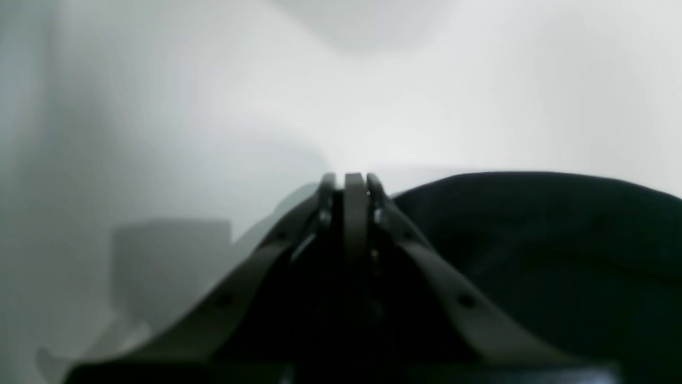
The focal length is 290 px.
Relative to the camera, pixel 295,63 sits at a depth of 131mm.
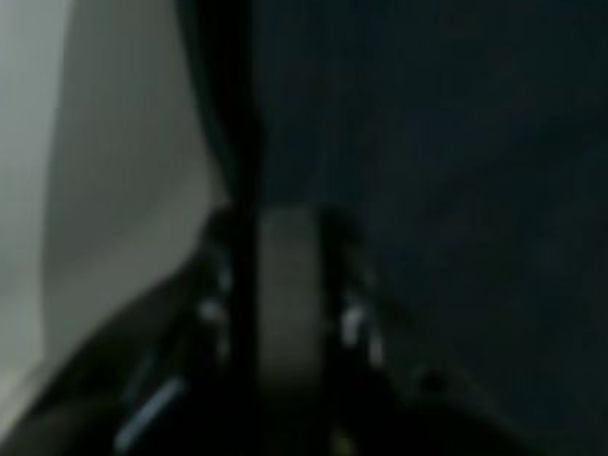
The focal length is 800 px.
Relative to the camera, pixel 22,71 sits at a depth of 166mm.
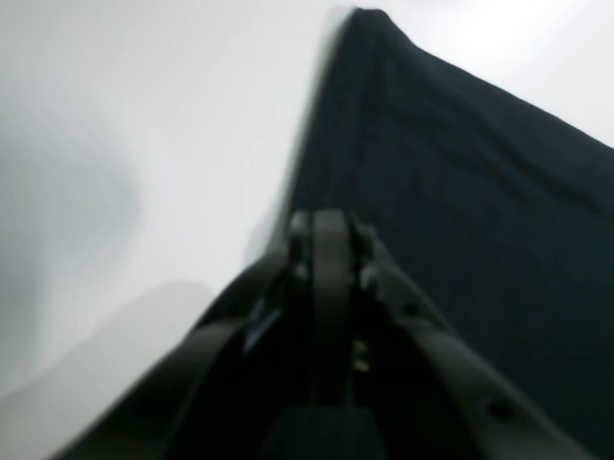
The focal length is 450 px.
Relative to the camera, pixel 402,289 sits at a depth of 91mm.
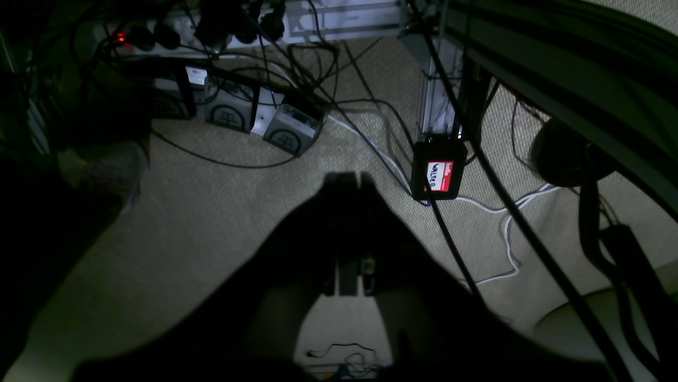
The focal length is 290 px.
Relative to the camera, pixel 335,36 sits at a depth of 449mm.
